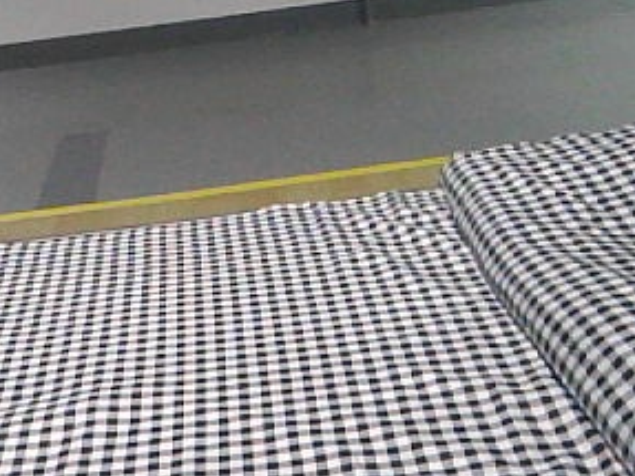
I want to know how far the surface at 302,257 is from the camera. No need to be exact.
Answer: 4ft.
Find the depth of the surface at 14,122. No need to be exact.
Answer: 13ft.
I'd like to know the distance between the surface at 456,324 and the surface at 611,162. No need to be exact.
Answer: 1ft.
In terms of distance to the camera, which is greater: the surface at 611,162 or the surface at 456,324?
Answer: The surface at 611,162.
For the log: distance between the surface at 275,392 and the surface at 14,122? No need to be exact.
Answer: 10ft.
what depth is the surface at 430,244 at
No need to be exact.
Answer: 4ft.
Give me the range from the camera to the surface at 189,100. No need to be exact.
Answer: 13ft.
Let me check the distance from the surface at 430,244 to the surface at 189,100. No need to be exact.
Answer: 9ft.
